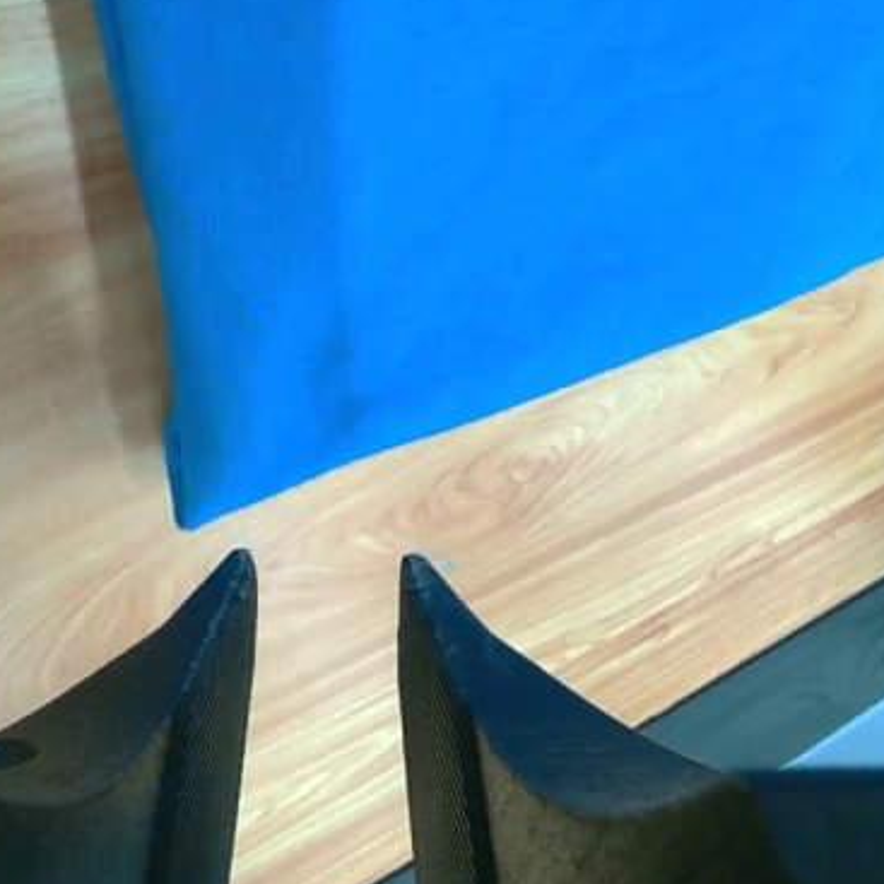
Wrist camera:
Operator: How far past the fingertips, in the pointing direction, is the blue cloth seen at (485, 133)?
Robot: 5.5 centimeters
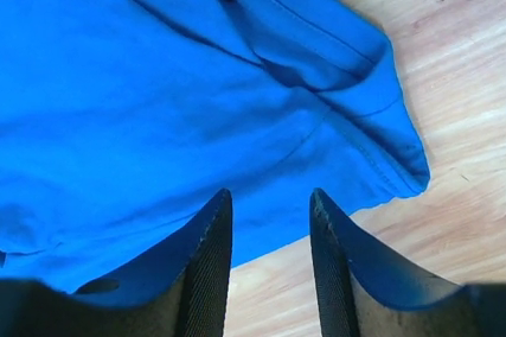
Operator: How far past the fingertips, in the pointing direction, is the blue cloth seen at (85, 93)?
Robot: 7.7 centimeters
